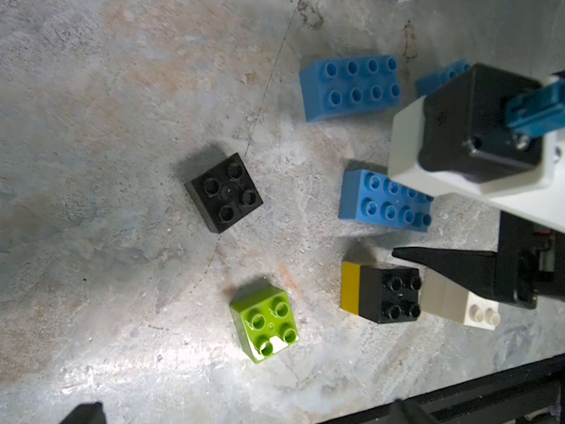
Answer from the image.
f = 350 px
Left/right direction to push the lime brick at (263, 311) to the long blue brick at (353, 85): right.
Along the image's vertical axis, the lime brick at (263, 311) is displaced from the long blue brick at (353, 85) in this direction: down.
